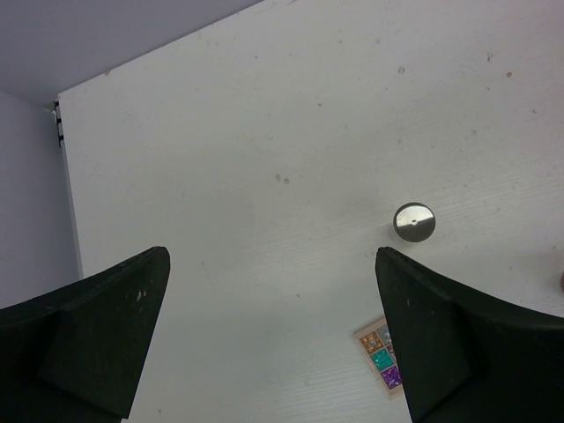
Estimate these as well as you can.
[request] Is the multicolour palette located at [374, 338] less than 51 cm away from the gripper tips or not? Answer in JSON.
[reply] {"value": true}
